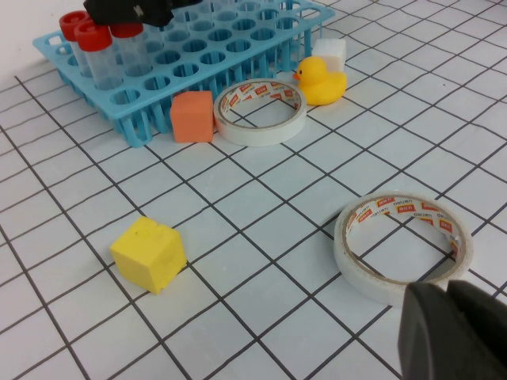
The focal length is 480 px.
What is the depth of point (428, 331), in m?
0.092
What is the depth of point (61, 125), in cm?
49.7
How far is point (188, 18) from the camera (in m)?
0.542
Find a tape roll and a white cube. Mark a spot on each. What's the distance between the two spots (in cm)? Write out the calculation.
Tape roll: at (261, 136), depth ≈ 44.4 cm
White cube: at (331, 49), depth ≈ 51.3 cm
Difference across the image ≈ 12.5 cm
Depth difference = 51.3 - 44.4 = 6.9 cm
Straight-line distance = √(difference across the image² + depth difference²) = √(12.5² + 6.9²) = 14.3 cm
